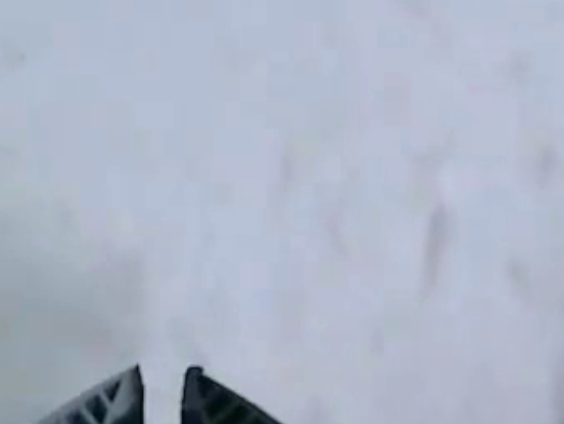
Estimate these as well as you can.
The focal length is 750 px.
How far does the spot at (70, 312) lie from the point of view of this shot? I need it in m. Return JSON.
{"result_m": 0.138}
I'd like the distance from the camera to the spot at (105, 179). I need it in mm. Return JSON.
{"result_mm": 141}
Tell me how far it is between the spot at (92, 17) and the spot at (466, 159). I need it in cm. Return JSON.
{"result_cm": 7.7}
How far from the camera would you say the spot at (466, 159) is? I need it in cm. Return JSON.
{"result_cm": 15.4}
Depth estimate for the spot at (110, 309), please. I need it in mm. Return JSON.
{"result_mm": 140}
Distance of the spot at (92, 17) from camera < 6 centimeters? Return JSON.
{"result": false}
